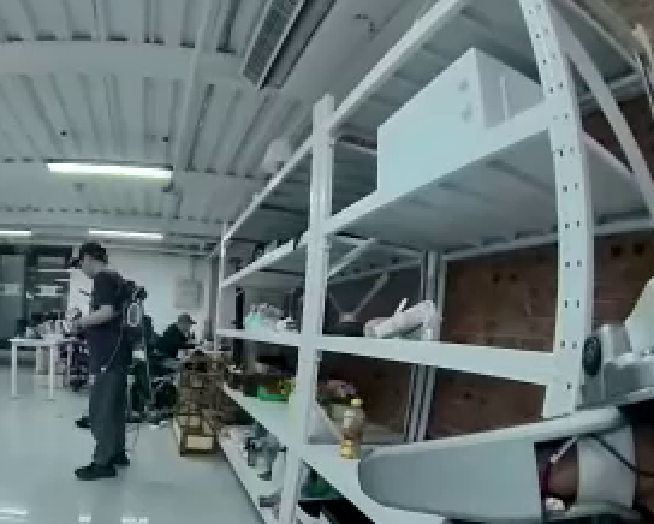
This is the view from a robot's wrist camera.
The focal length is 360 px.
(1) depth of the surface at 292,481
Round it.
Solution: That's 4 feet.
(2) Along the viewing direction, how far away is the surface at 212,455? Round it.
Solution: I'd say 8 feet.
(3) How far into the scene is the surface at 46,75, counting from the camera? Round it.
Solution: Roughly 7 feet.
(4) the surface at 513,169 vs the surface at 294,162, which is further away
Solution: The surface at 294,162 is farther.
